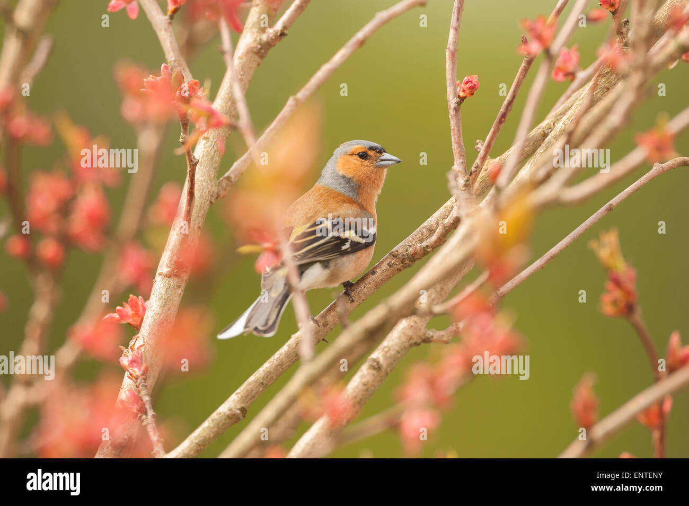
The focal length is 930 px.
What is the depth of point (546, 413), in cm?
65.1
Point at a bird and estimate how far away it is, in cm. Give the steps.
Position in the image: (324, 234)
Edges: (255, 335), (381, 147)
Size in pixels = sqrt((381 - 255)^2 + (335 - 147)^2) = 226 px
Actual size: about 12.3 cm
Depth = focal length * actual size / size in pixels = 930 * 12.3 / 226 = 50.6 cm
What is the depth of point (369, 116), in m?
0.67
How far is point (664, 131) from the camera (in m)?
0.25
